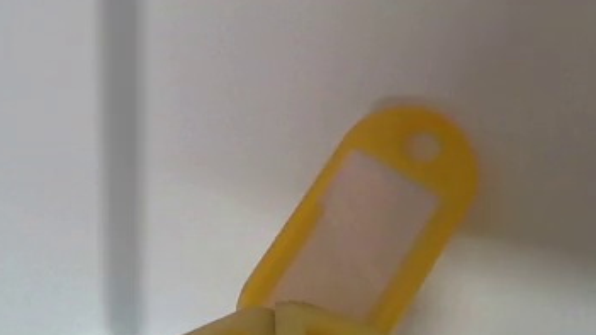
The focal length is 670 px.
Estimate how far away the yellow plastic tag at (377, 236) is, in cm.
11.2
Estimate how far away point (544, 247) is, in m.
0.107
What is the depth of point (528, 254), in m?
0.108
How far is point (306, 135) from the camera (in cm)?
11.8
